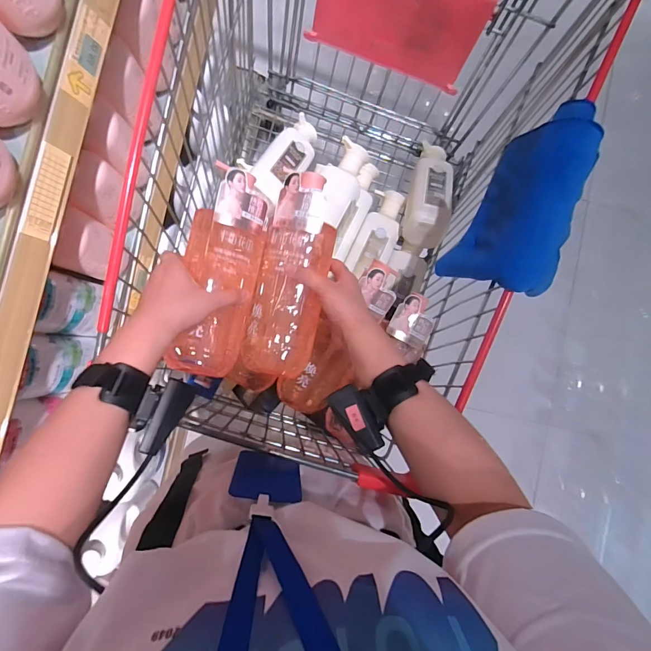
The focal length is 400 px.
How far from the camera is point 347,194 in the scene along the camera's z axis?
0.67 metres

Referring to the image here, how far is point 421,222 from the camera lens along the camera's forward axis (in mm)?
683

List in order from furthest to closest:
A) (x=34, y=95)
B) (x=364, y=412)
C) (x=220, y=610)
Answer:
(x=34, y=95)
(x=364, y=412)
(x=220, y=610)

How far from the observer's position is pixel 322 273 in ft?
1.55

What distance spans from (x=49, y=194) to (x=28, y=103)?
9.5cm

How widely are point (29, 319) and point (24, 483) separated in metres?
0.29

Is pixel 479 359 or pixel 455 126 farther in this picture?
pixel 455 126

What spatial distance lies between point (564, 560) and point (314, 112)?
2.777 feet

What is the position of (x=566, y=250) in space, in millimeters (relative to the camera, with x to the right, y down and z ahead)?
(811, -251, 1331)

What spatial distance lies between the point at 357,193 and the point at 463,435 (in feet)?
1.55

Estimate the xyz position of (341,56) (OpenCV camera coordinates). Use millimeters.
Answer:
(29, -492, 722)

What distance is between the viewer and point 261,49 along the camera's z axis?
2.469 ft

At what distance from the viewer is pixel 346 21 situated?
0.67 m

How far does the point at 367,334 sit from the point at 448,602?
245mm

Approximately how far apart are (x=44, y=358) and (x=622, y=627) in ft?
2.25

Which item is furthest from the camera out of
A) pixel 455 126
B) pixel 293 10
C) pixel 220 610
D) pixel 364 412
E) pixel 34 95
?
pixel 455 126

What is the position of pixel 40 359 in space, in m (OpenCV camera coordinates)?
(-0.406, 0.048, 0.563)

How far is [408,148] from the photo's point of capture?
2.819 ft

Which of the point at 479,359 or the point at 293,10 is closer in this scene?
the point at 479,359

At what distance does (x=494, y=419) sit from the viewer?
1360 mm

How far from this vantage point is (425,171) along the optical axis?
0.74 meters

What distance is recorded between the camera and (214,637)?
8.11 inches

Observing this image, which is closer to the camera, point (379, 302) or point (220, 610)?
point (220, 610)
